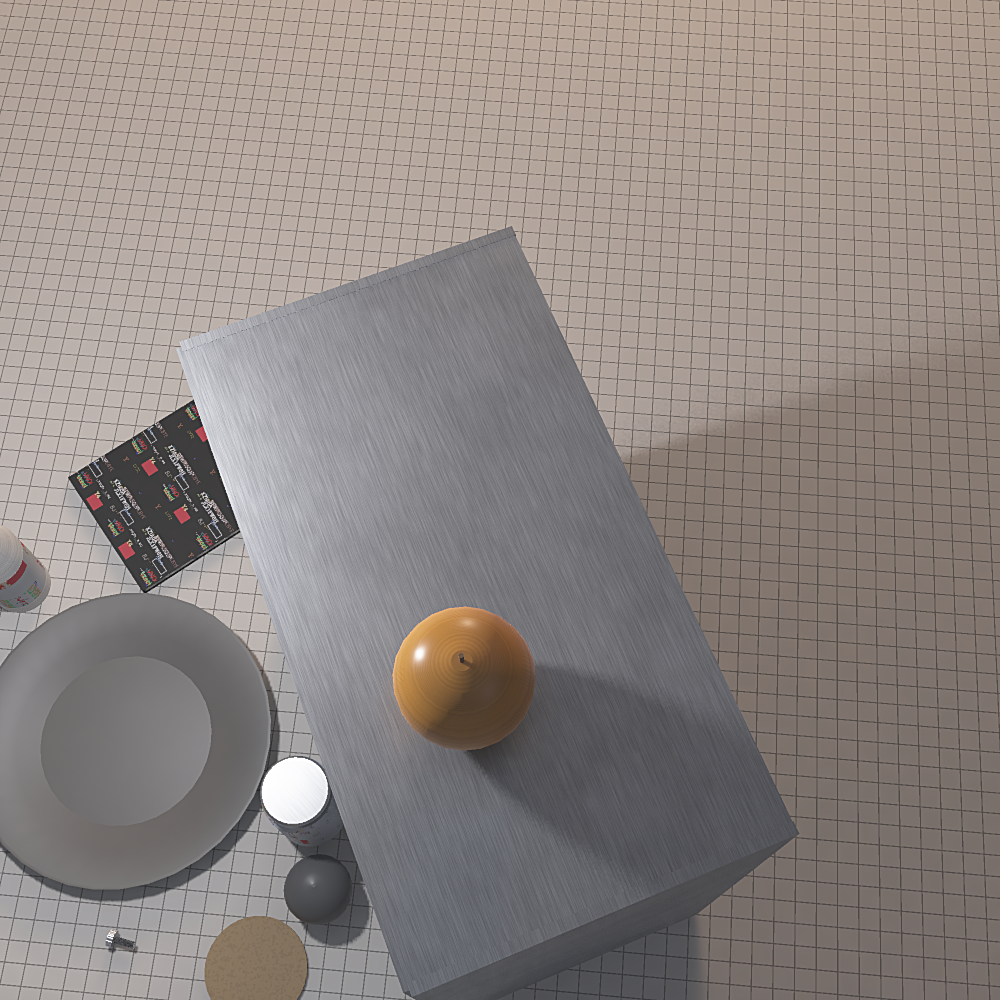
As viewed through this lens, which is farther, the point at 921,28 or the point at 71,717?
the point at 921,28

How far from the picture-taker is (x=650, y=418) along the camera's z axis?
134.3cm

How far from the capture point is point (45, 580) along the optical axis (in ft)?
4.171

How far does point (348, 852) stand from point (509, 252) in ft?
1.876

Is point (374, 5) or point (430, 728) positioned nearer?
point (430, 728)

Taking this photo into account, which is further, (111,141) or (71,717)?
(111,141)

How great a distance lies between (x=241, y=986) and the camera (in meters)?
1.150

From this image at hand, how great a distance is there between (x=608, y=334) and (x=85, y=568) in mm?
550

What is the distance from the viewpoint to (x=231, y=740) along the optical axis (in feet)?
4.003

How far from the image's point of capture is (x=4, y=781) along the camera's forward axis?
1205 millimetres

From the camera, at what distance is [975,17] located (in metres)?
1.518

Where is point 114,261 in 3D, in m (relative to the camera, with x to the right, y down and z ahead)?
(-0.393, -0.243, 1.415)

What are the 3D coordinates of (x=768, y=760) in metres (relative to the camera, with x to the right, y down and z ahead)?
(0.236, 0.229, 1.218)

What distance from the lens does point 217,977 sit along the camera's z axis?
1.153m

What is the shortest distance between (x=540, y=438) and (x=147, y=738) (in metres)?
0.574

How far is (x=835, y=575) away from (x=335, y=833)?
1.666 ft

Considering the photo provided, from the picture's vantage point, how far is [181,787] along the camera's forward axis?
1.211 m
